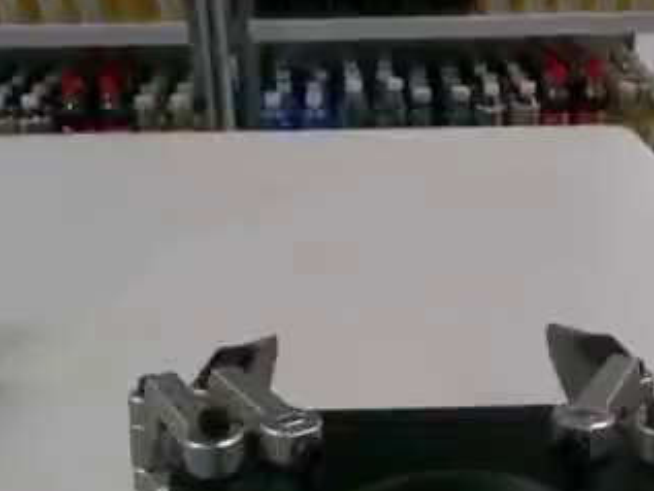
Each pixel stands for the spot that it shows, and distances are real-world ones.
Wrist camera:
How far is it from the point at (x=450, y=188) over to the point at (x=452, y=116)? Tell me briefly.
I get 87 cm.
Check if the point at (x=452, y=21) is closer to camera than the point at (x=31, y=62). Answer yes or no.
yes
What's the distance to the point at (x=128, y=471) from the camera position? Tell me briefly.
Maybe 32 cm.
What distance separates the point at (x=549, y=15) from the camera? Tell me briefly.
The point at (x=549, y=15) sits about 127 cm away.
Find the distance between the point at (x=452, y=116) and the camera. Tell me briefly.
Somewhere near 137 cm.
